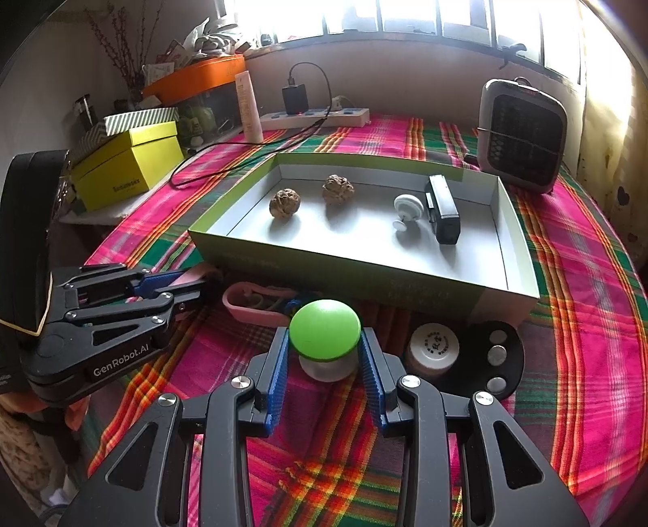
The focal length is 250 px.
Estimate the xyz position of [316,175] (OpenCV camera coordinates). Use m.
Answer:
(-0.007, -0.105, 0.259)

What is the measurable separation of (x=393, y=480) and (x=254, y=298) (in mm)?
130

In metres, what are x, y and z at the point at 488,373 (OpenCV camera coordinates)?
(0.081, 0.050, 0.094)

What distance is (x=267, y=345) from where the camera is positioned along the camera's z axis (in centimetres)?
14.1

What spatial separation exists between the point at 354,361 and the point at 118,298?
160 millimetres

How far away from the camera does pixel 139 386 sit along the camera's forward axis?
4.86 inches

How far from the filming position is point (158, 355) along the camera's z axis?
100 mm

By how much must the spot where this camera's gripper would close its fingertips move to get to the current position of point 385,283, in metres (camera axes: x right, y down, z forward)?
(0.033, -0.030, 0.002)

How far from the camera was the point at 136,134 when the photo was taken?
0.977ft

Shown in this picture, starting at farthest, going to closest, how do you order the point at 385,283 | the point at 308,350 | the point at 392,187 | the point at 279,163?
the point at 279,163, the point at 392,187, the point at 385,283, the point at 308,350

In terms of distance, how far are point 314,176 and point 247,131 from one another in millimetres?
234

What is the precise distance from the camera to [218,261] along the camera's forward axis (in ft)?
0.601

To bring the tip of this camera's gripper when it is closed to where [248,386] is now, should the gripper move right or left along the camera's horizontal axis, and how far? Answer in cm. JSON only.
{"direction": "left", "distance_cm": 2.6}

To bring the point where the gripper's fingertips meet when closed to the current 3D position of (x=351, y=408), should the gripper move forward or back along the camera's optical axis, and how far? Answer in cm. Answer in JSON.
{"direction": "back", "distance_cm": 1.9}

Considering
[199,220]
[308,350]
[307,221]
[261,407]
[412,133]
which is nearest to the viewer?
[261,407]

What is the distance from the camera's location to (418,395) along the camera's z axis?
6.9 centimetres

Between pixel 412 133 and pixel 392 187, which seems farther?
pixel 412 133

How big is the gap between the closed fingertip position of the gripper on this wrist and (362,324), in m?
0.027

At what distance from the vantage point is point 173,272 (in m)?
0.156

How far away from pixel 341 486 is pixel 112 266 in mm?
202

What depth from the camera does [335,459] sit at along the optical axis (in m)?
0.093

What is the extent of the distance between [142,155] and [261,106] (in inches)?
15.02

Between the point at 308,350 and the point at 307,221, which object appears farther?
the point at 307,221

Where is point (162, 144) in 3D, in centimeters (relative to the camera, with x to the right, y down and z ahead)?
(-32.0, -25.4, 37.5)

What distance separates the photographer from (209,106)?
458 mm

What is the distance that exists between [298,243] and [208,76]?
0.508 metres
